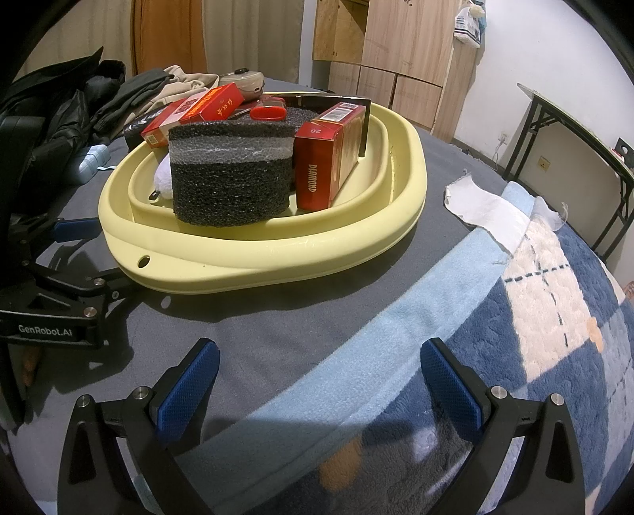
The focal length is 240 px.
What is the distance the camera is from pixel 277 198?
0.113 meters

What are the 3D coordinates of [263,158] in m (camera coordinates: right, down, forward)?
(-0.025, -0.050, 0.099)

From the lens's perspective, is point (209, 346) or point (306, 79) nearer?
point (209, 346)

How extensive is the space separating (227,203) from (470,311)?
5.42 inches

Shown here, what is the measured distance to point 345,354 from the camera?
10.4cm

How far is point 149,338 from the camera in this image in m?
0.108

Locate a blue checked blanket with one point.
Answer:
(535, 337)

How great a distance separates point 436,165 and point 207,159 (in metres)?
0.223

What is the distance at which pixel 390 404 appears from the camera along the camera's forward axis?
3.52 inches

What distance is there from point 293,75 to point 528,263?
2.195m

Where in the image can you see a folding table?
(575, 131)

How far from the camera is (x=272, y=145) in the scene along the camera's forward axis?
0.098m

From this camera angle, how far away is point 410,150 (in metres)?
0.154

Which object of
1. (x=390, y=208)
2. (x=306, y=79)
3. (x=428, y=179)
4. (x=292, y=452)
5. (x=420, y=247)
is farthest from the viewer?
(x=306, y=79)

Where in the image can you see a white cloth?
[487,210]

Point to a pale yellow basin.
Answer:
[277, 258]

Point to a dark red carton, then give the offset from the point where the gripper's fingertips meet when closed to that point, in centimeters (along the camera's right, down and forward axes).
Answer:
(329, 159), offset (0.4, -9.5, -0.9)

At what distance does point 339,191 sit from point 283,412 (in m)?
0.139

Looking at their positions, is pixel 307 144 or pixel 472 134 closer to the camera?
pixel 307 144

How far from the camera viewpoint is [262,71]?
54.90 inches

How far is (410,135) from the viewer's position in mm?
167

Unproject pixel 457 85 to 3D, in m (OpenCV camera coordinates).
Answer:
(0.934, -1.241, 1.088)
